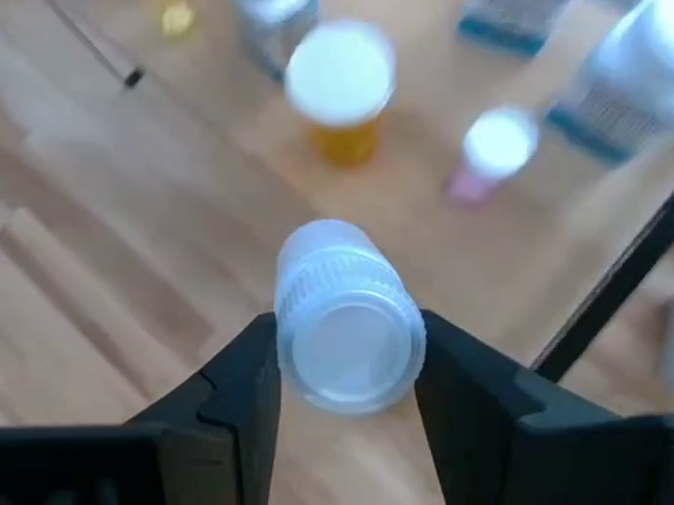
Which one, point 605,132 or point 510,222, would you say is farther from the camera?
point 510,222

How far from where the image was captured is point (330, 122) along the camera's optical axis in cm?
19.4

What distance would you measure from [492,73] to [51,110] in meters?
0.412

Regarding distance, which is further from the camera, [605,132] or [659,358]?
[659,358]

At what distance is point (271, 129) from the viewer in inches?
10.22

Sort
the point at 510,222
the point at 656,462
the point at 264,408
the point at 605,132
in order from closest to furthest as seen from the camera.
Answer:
the point at 656,462, the point at 264,408, the point at 605,132, the point at 510,222

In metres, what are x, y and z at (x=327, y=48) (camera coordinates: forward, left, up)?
(0.192, 0.004, 0.087)

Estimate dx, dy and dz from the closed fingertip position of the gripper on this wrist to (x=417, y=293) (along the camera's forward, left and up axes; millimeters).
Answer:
(133, -39, -3)

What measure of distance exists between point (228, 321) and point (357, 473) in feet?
0.536

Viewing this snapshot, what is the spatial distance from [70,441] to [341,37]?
19.2 cm

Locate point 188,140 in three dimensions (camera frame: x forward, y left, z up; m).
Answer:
(0.421, 0.141, 0.106)

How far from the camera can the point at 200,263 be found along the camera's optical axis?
400 millimetres

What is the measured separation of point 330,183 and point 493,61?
11.5cm

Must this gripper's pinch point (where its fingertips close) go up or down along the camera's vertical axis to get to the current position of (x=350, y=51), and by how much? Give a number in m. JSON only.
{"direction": "up", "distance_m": 0.103}

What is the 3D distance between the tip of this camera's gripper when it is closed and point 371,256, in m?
0.018

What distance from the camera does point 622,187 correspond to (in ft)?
0.814

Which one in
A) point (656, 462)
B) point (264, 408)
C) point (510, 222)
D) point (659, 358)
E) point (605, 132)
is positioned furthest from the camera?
point (659, 358)

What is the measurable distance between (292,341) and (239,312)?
314 millimetres

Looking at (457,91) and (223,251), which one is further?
(223,251)

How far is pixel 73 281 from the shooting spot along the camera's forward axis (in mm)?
400

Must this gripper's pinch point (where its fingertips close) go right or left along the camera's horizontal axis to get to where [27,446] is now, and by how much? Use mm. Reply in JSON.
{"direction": "left", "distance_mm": 27}

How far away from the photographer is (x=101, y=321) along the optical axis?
0.393m

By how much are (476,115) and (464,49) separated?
4.1 centimetres

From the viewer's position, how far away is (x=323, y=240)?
5.08 inches

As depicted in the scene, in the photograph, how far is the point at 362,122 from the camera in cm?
19.9

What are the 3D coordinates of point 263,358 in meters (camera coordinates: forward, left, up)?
(0.080, 0.013, -0.019)

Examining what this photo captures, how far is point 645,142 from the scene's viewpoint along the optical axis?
21.9 centimetres
